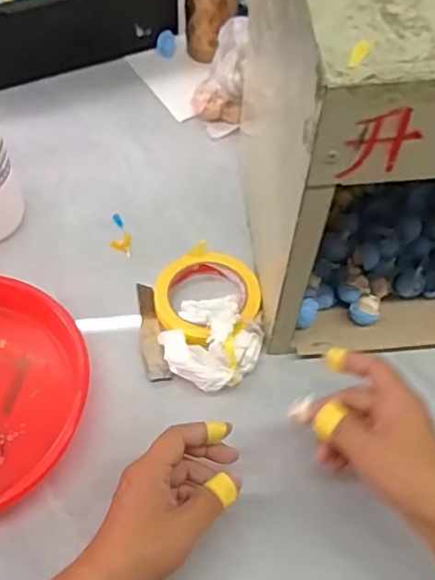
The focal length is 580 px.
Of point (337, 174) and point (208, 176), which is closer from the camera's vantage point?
point (337, 174)

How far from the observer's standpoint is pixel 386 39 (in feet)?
1.25

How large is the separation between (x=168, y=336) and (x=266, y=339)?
9.4 cm

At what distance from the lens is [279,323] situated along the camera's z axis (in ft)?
1.74

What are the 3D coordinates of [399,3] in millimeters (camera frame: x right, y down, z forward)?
(105, -162, 400)

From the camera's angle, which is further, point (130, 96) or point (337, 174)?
point (130, 96)

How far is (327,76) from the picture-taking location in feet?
1.19

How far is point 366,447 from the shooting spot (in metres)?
0.42

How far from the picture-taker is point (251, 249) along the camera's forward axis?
0.66 m

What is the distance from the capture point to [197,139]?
0.75 m

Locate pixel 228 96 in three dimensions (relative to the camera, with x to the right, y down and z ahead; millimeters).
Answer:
(8, -210, 733)

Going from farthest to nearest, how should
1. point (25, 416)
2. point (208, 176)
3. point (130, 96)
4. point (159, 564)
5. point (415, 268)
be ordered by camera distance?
point (130, 96) → point (208, 176) → point (415, 268) → point (25, 416) → point (159, 564)

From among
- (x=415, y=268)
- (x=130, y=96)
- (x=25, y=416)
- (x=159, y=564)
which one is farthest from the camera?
(x=130, y=96)

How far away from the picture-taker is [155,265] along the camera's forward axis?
64.4 cm

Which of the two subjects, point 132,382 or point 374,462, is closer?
point 374,462

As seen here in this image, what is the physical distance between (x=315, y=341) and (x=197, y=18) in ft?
1.48

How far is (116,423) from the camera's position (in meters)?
0.52

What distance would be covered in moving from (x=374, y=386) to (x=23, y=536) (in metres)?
0.31

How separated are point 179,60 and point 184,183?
8.44 inches

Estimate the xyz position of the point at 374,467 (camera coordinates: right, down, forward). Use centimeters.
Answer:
(11.4, 13.1, 41.7)

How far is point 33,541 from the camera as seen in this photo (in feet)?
1.48

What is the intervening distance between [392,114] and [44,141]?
0.47 m
